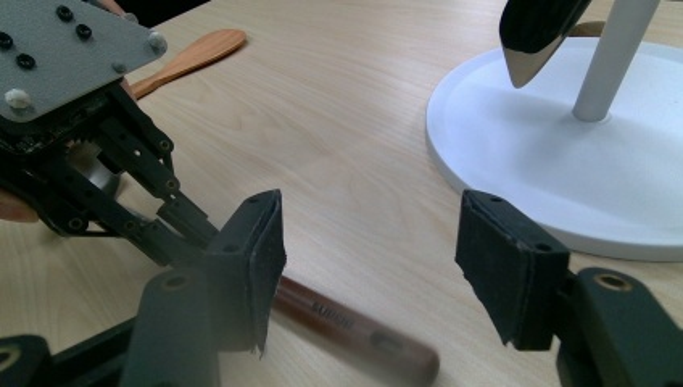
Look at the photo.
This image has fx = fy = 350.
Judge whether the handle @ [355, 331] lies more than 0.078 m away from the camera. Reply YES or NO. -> YES
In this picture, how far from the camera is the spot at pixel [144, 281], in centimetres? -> 20.9 cm.
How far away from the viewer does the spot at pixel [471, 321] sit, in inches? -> I'd say 6.3 in.
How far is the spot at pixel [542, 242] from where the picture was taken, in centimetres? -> About 7.1 cm from the camera.
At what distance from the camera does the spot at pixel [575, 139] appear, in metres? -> Close to 0.211 m.
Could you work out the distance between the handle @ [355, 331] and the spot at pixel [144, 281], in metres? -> It's about 0.134 m.
